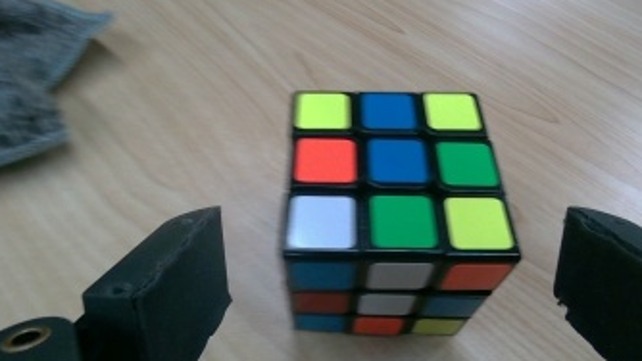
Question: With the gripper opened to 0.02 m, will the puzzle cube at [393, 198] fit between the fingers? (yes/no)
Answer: No.

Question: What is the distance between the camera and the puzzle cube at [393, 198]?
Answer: Its depth is about 9.3 cm.

